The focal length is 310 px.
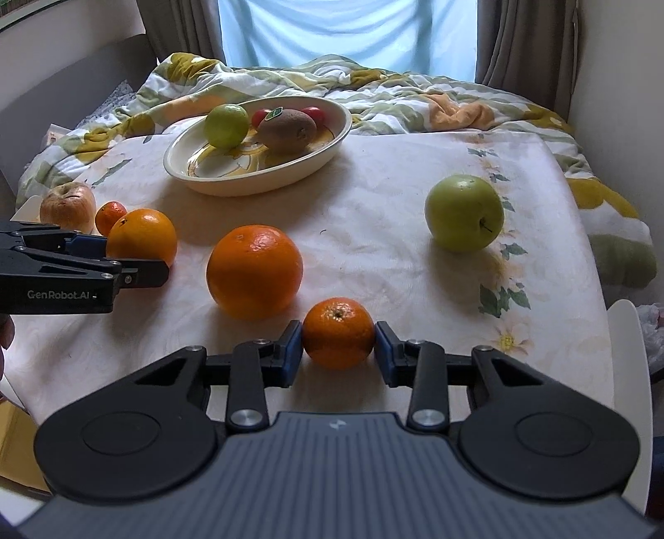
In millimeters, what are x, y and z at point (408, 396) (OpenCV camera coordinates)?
(37, 72, 142)

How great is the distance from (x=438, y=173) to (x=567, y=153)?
2.058 feet

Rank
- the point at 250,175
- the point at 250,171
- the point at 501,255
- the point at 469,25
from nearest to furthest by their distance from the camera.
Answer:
1. the point at 501,255
2. the point at 250,175
3. the point at 250,171
4. the point at 469,25

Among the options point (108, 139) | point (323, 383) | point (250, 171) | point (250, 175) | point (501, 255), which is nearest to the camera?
point (323, 383)

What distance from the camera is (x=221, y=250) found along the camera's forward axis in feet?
0.54

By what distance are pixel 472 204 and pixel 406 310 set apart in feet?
0.25

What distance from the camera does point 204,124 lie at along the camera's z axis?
30.1 cm

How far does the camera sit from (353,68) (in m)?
1.07

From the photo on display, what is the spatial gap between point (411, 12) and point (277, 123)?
1322mm

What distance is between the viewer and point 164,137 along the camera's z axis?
1.310ft

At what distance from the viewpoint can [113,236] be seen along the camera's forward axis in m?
0.17

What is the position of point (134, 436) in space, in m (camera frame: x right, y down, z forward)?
(-0.039, 0.035, 0.043)

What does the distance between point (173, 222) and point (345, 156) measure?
177 mm

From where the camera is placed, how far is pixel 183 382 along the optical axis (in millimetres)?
67

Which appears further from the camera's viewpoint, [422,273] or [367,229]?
[367,229]

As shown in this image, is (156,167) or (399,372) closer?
(399,372)

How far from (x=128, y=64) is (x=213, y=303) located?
1710 millimetres

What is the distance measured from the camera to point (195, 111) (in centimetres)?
85.4

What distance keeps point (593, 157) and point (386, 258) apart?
1.06 m

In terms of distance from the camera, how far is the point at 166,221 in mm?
193

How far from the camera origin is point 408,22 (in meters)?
1.10

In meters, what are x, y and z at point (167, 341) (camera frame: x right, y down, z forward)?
(-0.106, 0.055, 0.169)

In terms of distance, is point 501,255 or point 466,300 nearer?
point 466,300
